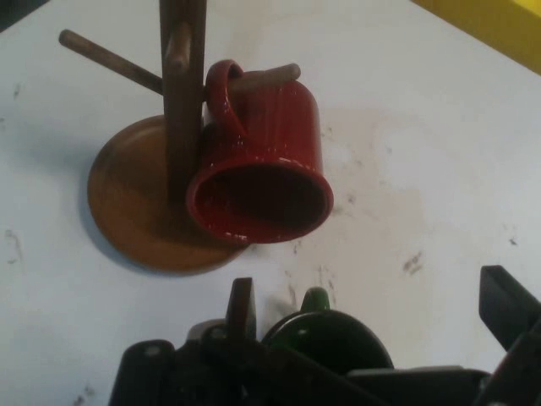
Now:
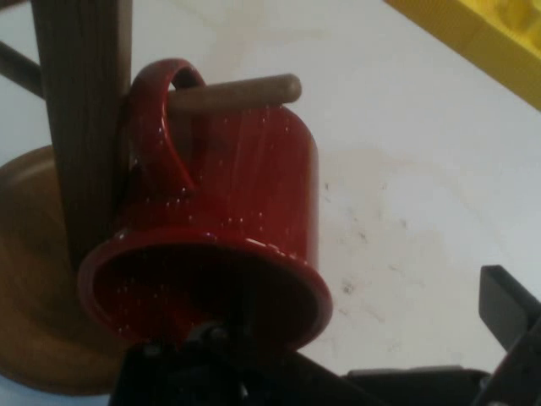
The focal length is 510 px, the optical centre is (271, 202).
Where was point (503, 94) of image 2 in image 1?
[469, 38]
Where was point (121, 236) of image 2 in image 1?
[211, 164]
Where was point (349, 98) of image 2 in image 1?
[343, 59]
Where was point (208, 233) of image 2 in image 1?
[257, 158]
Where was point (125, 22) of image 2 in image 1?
[203, 48]
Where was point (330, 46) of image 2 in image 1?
[326, 18]
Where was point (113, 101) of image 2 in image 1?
[199, 90]
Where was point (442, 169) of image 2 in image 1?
[419, 106]
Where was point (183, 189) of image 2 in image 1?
[239, 136]
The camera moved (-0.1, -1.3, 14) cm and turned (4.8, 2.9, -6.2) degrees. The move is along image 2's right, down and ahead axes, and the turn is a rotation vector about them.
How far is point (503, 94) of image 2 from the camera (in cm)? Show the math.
Same point in image 1: (469, 38)
Lens distortion: small
Corrected for the turn = (469, 38) rotated by (-4.8, -2.9, 6.2) degrees = (450, 106)
Disparity in x = 450 - 503 = -53 px
Pixels from centre = 450 - 271 = 179 px
Depth = (focal length * move right - pixels from centre * move ahead) / disparity = (510 * (-0.1) - 179 * 14) / (-53) = (-51 - 2506) / (-53) = -2557 / (-53) = 48.2 cm
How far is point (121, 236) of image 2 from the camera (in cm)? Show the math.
Same point in image 1: (211, 164)
Lens distortion: small
Corrected for the turn = (211, 164) rotated by (-4.8, -2.9, 6.2) degrees = (187, 199)
Disparity in x = 187 - 121 = 66 px
Pixels from centre = 187 - 271 = -84 px
Depth = (focal length * move right - pixels from centre * move ahead) / disparity = (510 * (-0.1) - (-84) * 14) / 66 = (-51 - (-1176)) / 66 = 1125 / 66 = 17.0 cm
